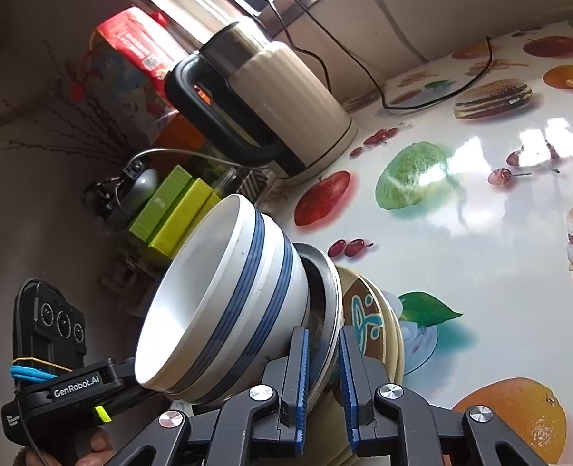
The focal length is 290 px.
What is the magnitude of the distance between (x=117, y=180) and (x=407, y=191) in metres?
0.54

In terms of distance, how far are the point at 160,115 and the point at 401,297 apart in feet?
1.93

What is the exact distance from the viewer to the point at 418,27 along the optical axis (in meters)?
0.37

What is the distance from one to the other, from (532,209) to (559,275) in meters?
0.05

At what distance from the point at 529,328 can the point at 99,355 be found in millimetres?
1141

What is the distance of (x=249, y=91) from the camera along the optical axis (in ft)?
1.08

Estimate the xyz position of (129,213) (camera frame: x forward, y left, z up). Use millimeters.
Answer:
(504, 303, 42)

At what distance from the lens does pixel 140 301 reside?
81.1 centimetres

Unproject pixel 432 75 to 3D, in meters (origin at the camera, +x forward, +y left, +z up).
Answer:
(0.356, -0.210, 0.245)

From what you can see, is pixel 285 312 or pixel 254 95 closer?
pixel 285 312

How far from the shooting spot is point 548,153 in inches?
5.57

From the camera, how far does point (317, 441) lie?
0.381 feet

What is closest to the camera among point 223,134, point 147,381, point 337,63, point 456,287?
point 147,381

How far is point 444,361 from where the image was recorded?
126 mm

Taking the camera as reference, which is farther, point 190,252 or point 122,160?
point 122,160

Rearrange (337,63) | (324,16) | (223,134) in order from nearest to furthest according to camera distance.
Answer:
(223,134)
(324,16)
(337,63)

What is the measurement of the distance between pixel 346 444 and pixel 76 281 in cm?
107.0

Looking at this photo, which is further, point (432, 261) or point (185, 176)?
point (185, 176)

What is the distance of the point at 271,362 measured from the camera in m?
0.10

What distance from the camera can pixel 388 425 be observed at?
0.206ft

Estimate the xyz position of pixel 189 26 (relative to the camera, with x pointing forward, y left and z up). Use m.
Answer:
(0.561, 0.253, 0.511)

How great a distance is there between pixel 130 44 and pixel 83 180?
0.60 metres

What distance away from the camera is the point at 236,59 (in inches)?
12.57
